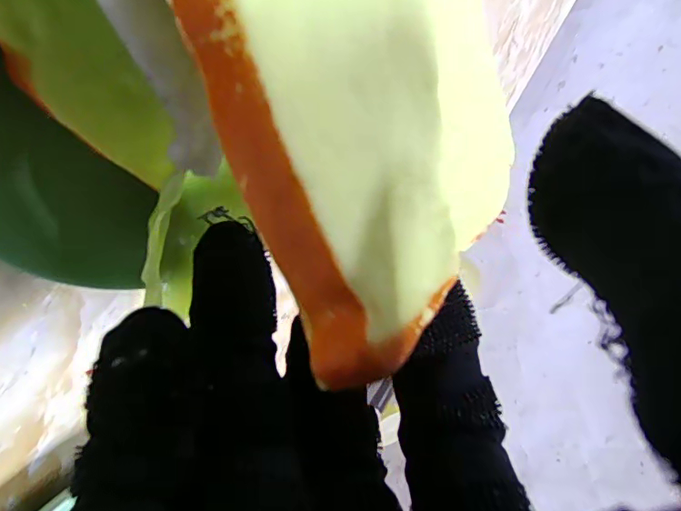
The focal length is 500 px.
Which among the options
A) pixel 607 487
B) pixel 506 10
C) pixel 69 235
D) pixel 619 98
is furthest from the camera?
pixel 619 98

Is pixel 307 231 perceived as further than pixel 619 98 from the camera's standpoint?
No

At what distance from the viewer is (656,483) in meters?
0.406

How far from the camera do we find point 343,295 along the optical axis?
7.7 cm

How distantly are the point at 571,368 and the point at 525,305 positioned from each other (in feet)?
0.238

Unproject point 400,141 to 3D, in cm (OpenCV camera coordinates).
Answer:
(1.0, -2.0, 8.4)

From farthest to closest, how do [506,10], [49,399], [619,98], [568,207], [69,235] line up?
[619,98] → [506,10] → [49,399] → [69,235] → [568,207]

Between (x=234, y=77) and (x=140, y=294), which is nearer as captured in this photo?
(x=234, y=77)

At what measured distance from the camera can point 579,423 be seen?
0.436 meters

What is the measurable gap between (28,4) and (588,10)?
58.0 cm

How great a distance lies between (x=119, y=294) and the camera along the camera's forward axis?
180 millimetres

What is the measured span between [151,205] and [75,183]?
23 mm

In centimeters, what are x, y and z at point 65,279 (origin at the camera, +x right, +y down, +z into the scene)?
(-6.9, 0.6, 13.3)

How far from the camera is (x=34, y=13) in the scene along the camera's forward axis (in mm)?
99

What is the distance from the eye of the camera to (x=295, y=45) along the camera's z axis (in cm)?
7.1

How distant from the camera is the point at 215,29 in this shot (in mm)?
66

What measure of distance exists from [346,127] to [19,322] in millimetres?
129

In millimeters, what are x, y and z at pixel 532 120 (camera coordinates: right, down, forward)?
(205, -145, 513)

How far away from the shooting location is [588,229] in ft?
0.194

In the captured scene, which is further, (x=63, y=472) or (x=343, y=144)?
(x=63, y=472)

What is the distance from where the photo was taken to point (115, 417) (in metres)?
0.087

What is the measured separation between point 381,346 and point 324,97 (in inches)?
1.59

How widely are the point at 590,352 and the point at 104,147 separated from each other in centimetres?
45.3
